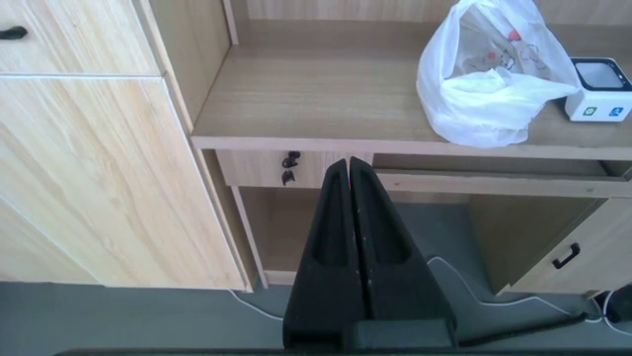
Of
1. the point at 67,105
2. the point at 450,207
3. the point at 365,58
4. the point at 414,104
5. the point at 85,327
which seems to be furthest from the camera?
the point at 450,207

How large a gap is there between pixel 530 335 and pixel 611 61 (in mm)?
785

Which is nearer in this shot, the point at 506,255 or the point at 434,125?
the point at 434,125

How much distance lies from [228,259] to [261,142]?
41.8cm

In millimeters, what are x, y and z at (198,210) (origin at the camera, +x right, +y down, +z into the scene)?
(-236, 63, 675)

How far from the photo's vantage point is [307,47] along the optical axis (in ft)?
2.360

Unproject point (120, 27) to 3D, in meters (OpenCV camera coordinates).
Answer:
(-0.234, -0.184, 0.401)

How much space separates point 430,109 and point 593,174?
1.254 feet

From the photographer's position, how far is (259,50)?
70.7cm

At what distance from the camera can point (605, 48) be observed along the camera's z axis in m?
0.738

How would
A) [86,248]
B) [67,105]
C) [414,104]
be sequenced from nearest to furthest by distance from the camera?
[67,105] < [414,104] < [86,248]

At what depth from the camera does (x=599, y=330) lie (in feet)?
3.228

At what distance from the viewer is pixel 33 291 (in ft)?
3.293

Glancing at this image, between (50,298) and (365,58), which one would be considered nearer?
(365,58)

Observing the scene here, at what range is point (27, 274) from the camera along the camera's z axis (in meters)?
0.965

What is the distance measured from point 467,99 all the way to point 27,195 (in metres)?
0.833

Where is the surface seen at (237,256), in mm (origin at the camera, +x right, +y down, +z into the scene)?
(-194, 195, 832)

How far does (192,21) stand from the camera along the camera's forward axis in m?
0.519

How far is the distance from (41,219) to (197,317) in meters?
0.474

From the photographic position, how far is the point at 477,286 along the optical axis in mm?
1067

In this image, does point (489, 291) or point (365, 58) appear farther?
point (489, 291)

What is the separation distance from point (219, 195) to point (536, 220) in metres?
0.811

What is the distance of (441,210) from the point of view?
1.254 m
